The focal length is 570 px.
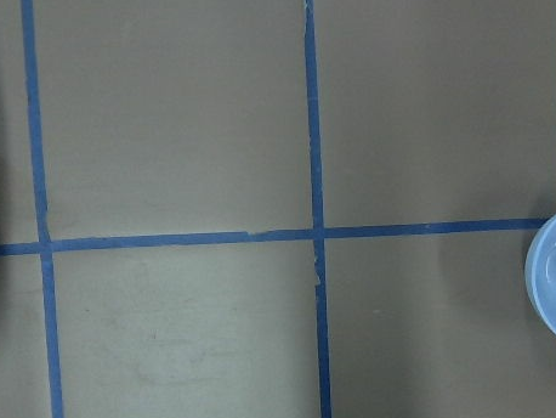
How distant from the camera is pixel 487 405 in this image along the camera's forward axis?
0.537m

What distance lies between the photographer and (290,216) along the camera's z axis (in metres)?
0.513

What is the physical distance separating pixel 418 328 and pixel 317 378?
4.19 inches

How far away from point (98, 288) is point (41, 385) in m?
0.105

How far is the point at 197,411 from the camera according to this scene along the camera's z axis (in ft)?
1.730

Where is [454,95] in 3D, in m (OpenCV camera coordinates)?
(0.159, -0.102, 0.506)

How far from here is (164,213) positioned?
511mm

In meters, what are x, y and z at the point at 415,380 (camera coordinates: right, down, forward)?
(0.133, 0.166, 0.532)

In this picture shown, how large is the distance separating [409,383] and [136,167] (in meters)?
0.322

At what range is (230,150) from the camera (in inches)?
19.95

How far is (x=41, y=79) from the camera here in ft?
1.639

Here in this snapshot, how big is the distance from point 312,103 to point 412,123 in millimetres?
91

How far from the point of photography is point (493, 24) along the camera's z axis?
50.1cm

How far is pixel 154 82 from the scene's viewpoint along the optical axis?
50.1 centimetres

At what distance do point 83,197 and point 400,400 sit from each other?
34.6 cm

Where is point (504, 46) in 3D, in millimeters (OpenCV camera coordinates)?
(203, -146, 503)

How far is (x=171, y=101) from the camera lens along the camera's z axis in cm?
50.3

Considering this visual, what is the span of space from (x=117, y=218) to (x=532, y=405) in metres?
0.436
